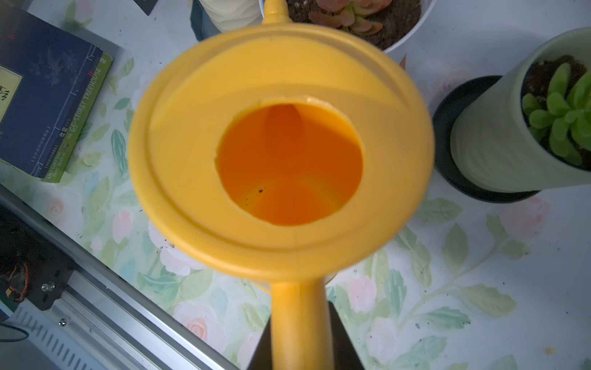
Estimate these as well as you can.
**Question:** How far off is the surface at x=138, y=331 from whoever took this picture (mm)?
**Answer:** About 274 millimeters.

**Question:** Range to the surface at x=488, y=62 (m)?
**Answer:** Roughly 0.25 meters.

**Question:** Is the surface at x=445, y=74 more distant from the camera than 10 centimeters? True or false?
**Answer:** true

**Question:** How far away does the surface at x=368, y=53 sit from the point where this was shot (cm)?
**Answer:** Estimated at 7 centimeters.

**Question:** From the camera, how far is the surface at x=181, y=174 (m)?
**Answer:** Somewhere near 0.06 meters.

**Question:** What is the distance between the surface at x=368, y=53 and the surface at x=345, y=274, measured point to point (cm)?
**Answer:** They're about 22 centimeters apart.

